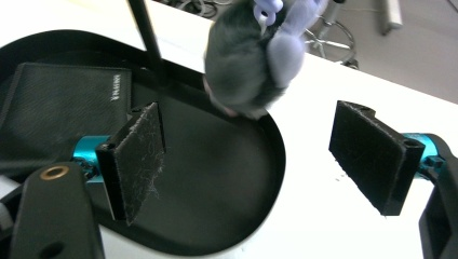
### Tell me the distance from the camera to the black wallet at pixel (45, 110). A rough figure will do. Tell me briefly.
That's 194 millimeters.

